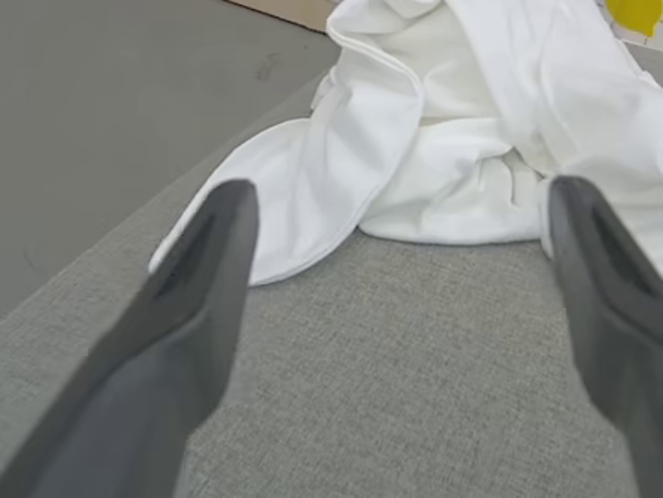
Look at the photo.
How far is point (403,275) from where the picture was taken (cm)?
29.6 centimetres

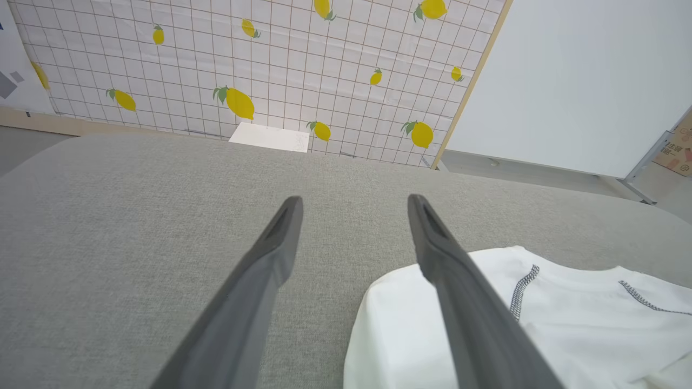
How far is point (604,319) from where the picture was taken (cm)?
21.1 centimetres

